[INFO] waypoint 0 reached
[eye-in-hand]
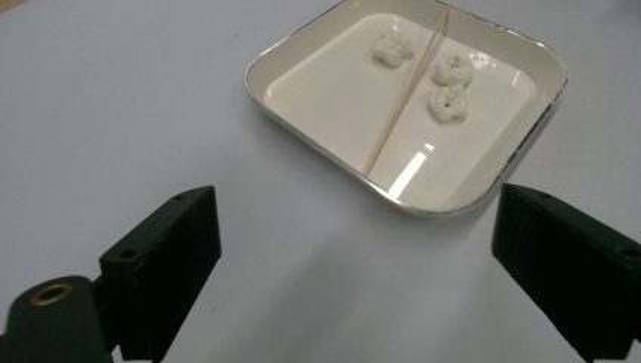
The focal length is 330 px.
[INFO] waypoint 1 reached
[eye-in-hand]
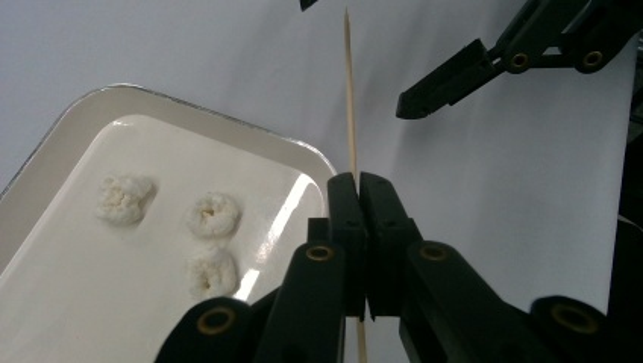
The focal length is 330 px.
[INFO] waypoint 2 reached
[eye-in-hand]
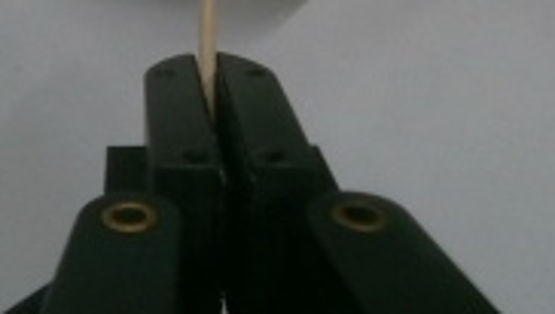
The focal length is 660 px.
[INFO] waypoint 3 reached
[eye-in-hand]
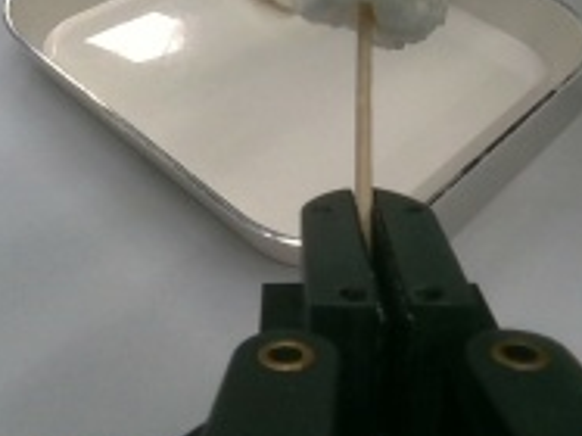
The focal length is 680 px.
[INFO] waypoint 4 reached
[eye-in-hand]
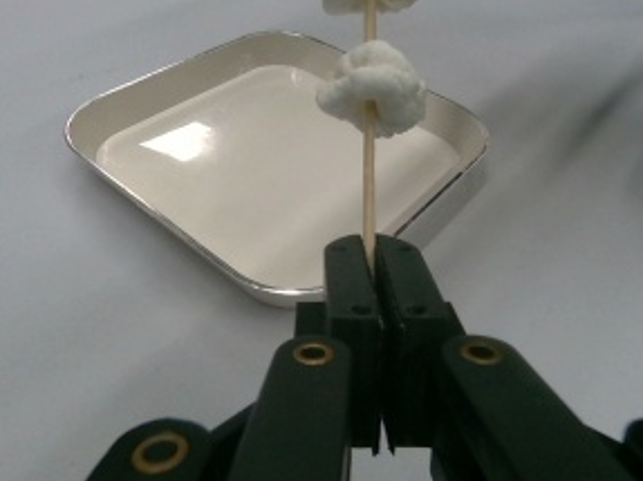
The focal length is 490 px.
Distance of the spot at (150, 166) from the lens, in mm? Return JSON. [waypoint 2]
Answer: {"estimate_mm": 78}
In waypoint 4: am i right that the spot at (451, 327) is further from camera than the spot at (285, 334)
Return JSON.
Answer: {"estimate": false}
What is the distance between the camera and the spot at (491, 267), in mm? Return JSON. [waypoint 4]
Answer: {"estimate_mm": 197}
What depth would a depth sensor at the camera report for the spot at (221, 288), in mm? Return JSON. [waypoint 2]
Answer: {"estimate_mm": 84}
